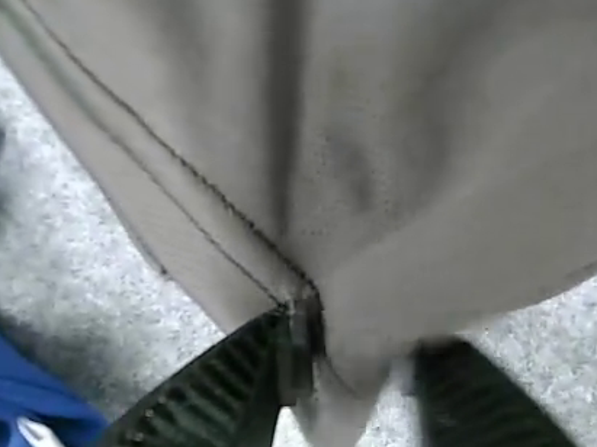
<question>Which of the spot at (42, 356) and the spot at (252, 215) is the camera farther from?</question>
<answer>The spot at (42, 356).</answer>
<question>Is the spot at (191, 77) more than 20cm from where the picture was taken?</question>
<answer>No.</answer>
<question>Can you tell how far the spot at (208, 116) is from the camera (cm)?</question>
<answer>Around 12.3cm.</answer>
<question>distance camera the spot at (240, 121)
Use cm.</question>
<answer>Around 12.3cm.</answer>
